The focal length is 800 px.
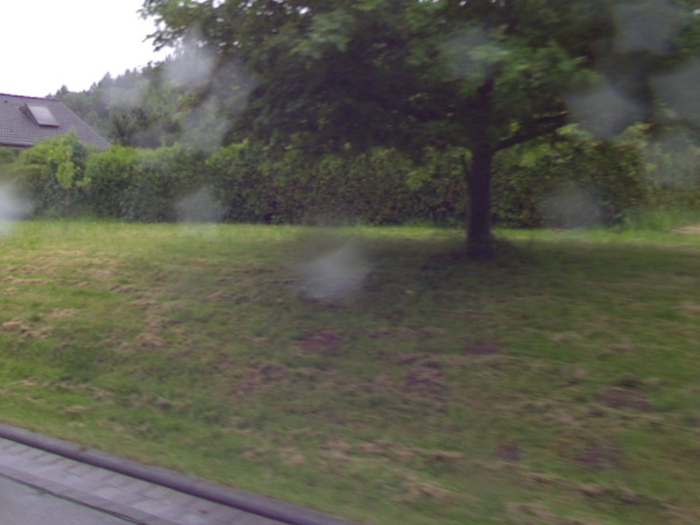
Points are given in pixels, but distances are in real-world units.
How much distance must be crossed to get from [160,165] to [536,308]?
12.8 m

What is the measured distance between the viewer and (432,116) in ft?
26.9

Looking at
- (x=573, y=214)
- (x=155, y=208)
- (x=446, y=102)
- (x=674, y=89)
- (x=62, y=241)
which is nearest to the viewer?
(x=674, y=89)

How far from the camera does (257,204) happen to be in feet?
54.4

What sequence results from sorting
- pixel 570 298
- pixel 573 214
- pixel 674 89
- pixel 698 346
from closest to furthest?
pixel 698 346
pixel 570 298
pixel 674 89
pixel 573 214

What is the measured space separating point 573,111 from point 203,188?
424 inches

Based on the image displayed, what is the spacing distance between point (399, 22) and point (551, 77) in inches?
47.7

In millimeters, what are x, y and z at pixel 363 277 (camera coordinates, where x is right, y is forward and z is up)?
(107, 7974, -139)

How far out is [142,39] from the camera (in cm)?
774

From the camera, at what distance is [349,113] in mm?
7519

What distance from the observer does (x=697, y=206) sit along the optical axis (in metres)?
15.9

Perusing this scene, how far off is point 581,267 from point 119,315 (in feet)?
14.4

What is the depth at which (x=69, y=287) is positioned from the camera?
9.10 metres

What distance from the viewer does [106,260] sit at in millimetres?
10015

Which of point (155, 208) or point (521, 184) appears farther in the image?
point (155, 208)

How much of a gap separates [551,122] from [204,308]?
3.68 metres

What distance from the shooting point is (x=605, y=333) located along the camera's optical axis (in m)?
6.19

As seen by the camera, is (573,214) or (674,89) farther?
(573,214)

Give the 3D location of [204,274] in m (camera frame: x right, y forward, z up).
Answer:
(-1.63, 8.85, -0.14)

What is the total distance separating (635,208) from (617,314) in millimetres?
7183

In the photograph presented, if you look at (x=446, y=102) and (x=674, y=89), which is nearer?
(x=674, y=89)

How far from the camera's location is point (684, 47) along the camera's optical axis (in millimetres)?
6871

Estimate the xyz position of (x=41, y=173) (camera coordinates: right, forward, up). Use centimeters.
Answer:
(-854, 2099, 237)
